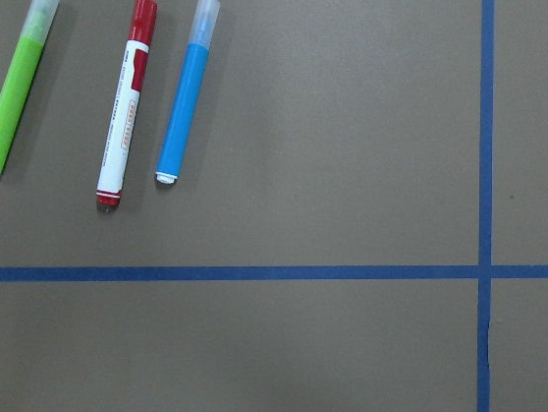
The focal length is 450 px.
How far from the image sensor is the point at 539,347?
343 millimetres

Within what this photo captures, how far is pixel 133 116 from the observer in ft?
1.038

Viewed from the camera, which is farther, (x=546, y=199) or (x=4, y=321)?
(x=546, y=199)

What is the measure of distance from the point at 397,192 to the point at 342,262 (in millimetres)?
66

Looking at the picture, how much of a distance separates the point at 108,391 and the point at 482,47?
1.227 ft

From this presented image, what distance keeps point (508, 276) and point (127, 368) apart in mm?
290

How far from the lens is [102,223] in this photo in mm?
323

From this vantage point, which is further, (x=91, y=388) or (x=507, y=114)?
(x=507, y=114)

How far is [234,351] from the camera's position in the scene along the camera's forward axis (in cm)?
32.8

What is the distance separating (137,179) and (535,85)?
1.014 feet

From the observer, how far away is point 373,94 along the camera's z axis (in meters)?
0.336

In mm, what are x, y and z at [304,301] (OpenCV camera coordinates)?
(23, 70, 331)

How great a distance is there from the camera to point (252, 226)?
32.9 centimetres

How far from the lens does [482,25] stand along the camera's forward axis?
0.341 metres

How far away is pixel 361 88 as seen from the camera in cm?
33.5

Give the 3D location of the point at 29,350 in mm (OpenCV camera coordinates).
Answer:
(-170, 101, 319)

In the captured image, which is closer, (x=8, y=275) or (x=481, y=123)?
(x=8, y=275)

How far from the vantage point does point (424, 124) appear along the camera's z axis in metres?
0.338

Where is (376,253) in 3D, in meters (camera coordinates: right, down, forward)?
(0.076, 0.035, 0.335)

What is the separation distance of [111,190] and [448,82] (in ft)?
0.846

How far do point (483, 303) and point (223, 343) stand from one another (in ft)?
0.648
